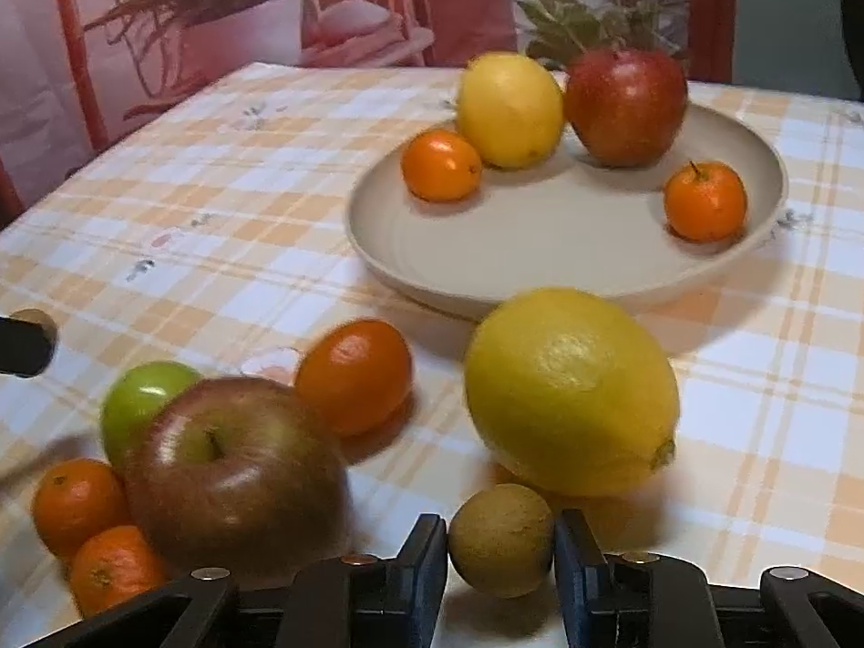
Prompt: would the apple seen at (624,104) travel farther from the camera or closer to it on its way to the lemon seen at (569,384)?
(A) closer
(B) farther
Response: (A)

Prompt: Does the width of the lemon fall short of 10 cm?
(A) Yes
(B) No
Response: (A)

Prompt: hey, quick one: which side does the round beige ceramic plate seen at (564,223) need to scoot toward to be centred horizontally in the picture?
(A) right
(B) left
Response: (B)

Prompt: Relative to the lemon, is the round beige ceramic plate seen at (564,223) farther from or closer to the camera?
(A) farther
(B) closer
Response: (A)

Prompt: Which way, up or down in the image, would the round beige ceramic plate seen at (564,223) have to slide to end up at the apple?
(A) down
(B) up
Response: (B)

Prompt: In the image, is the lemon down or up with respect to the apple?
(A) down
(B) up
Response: (A)

